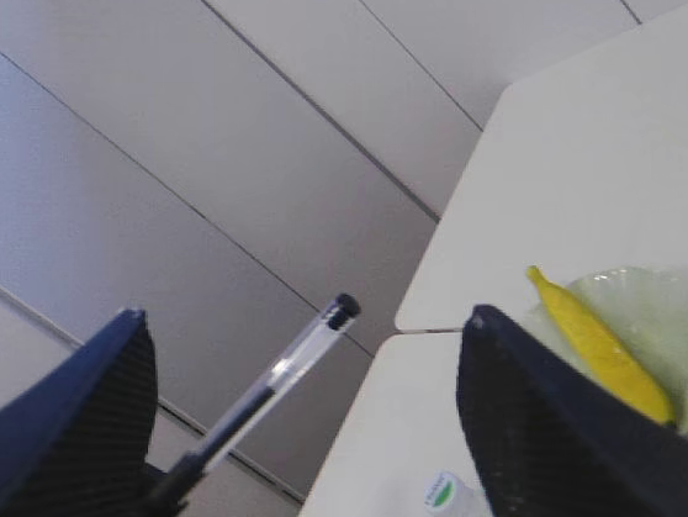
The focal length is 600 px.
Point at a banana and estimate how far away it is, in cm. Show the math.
Location: (594, 338)
Opposite edges: (583, 362), (614, 334)
Apparent span = sqrt((614 - 583)**2 + (362 - 334)**2) = 42 px
True span ~ 4.2 cm
Depth = focal length * true span / apparent span = 600 * 4.2 / 42 = 60.0 cm
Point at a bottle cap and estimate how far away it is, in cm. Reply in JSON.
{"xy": [440, 495], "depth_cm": 44.4}
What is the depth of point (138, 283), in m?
1.367
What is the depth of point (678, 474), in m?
0.065
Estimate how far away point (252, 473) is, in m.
1.378
